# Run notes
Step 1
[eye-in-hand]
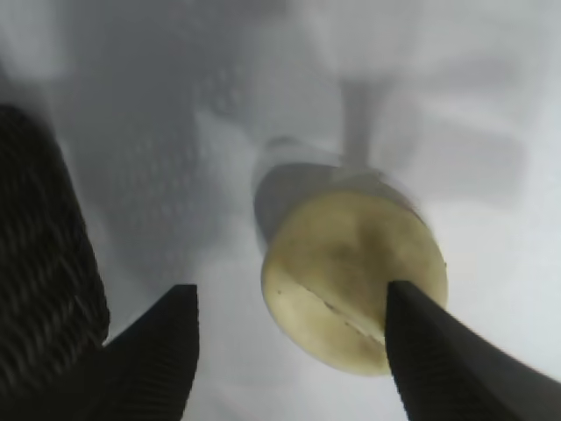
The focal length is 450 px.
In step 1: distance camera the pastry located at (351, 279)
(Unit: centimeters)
Estimated at 14.4 centimetres.
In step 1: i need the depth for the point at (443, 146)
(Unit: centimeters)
Around 15.4 centimetres.
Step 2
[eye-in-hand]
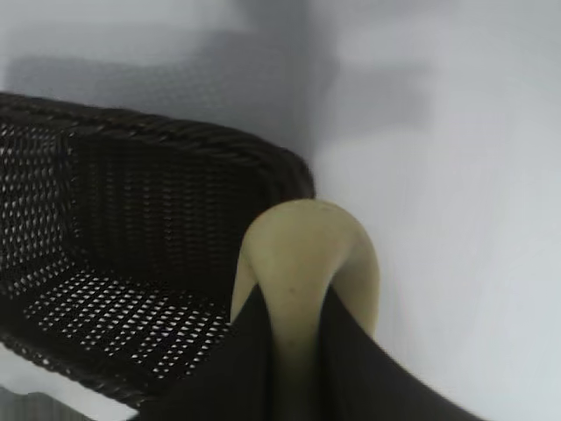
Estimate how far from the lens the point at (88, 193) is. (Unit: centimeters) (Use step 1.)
20.4 centimetres.
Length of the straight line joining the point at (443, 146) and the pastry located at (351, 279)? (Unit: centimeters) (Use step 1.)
Estimated: 5.5 centimetres.
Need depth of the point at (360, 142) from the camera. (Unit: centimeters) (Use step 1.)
16.3 centimetres from the camera.
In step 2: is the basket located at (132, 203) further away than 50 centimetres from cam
No.
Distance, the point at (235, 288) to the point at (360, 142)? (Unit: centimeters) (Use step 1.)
The distance is about 8.7 centimetres.
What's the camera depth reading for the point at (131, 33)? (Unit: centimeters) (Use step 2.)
About 35.5 centimetres from the camera.
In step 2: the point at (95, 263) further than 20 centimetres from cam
Yes.
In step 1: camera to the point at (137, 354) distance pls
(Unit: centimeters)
It's about 8.8 centimetres away.
